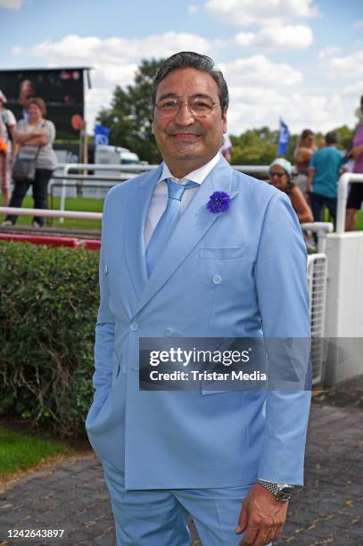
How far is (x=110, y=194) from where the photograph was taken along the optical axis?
2939mm

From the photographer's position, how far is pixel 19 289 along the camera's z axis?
6.13 m

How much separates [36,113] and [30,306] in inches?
257

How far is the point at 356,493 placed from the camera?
528cm

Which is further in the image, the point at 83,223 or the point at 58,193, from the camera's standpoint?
the point at 58,193

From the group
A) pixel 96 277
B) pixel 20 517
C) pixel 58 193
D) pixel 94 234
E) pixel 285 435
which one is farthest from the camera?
pixel 58 193

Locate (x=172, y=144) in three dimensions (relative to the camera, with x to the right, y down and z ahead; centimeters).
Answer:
(-3, -40, 267)

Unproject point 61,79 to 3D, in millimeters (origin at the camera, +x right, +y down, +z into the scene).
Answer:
(-4157, -6667, 29438)

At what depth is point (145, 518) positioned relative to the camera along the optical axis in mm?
2709

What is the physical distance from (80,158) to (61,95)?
3110 mm

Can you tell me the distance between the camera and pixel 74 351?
5.98 metres

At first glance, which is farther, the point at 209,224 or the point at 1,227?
the point at 1,227

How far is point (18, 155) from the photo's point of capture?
40.4 ft

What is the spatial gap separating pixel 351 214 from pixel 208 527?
26.5ft

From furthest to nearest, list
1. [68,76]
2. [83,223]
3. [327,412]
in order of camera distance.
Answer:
[68,76] > [83,223] > [327,412]

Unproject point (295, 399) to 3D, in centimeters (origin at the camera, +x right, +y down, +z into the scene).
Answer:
(33, 36, 246)

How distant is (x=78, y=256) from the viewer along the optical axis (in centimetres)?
633

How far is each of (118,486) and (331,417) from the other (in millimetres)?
4516

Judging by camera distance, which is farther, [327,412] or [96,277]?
[327,412]

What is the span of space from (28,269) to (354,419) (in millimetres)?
2886

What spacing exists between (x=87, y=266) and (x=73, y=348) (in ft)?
1.97

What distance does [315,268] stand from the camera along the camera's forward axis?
7.82 metres

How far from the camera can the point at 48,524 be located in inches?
186
